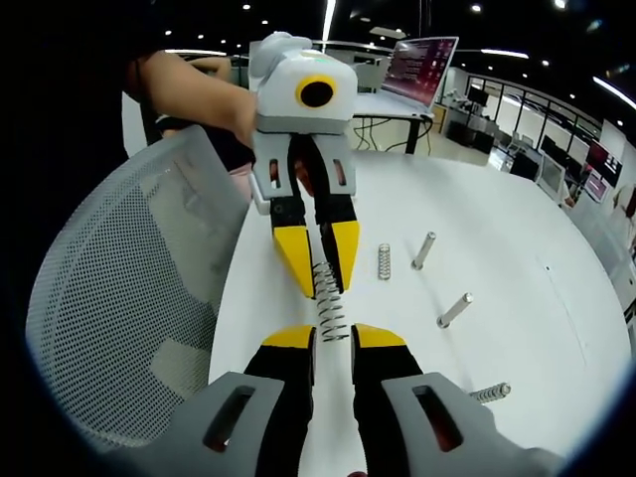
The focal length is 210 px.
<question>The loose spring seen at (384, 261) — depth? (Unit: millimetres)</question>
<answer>Estimated at 261 mm.</answer>
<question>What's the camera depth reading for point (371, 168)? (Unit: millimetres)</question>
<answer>Its depth is about 488 mm.</answer>
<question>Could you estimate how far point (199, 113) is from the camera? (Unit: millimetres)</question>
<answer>It's roughly 195 mm from the lens.</answer>
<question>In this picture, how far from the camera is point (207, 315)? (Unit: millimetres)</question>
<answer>Close to 212 mm.</answer>
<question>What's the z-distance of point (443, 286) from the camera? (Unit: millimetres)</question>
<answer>Estimated at 239 mm.</answer>
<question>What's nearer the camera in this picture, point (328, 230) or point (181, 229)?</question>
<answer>Point (328, 230), it seems.</answer>
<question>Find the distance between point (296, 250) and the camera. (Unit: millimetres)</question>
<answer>Point (296, 250) sits about 133 mm away.</answer>
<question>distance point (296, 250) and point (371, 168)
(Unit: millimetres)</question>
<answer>I get 414 mm.</answer>
